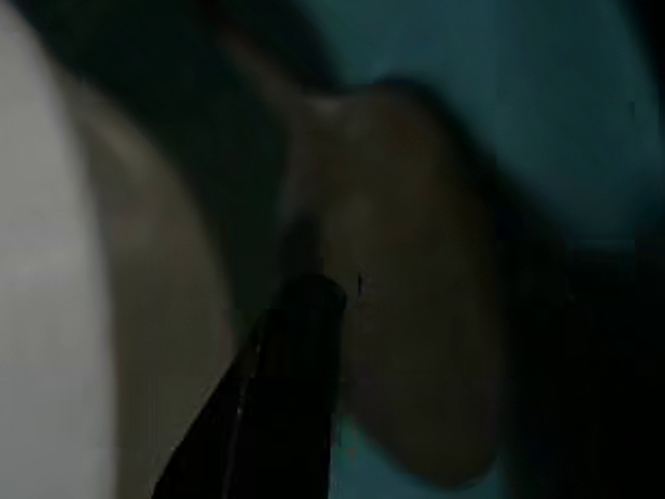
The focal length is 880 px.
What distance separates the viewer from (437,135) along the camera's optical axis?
4.33 inches

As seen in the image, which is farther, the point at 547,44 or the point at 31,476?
the point at 31,476

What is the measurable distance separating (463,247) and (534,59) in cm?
2.7

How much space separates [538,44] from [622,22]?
0.012m

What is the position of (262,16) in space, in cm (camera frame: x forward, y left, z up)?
(14.2, 1.1, 3.8)

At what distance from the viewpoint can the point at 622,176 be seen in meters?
0.103

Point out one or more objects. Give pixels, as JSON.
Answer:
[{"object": "dark spoon-like utensil", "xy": [381, 230]}]

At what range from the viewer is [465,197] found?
0.348 feet

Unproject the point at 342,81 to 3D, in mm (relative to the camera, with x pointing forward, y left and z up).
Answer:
(140, -2, 27)

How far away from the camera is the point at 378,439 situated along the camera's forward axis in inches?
4.68

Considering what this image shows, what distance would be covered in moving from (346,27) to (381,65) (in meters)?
0.011

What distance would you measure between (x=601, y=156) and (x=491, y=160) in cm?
1.6

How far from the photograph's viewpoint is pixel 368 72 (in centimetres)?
13.6

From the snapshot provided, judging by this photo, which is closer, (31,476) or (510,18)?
(510,18)

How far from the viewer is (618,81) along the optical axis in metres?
0.103

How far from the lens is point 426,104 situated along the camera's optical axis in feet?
0.373

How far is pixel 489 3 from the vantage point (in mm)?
117
